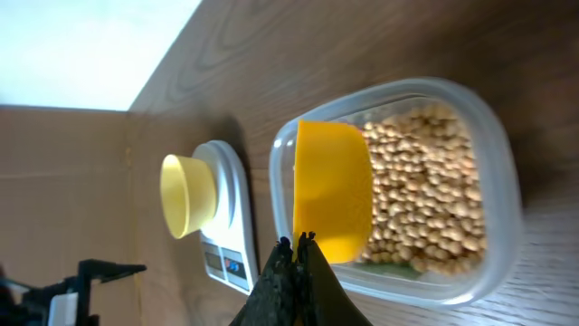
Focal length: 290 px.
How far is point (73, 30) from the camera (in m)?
0.571
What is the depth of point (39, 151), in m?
0.942
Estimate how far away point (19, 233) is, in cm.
89.0
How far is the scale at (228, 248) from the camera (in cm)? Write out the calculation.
Physical size: about 22.0 cm
Edges: (215, 140), (233, 287)
Apparent size = sqrt((233 - 215)^2 + (287 - 140)^2) = 148 px
Distance from the camera = focal length * physical size / apparent size = 290 * 22.0 / 148 = 43.1 cm
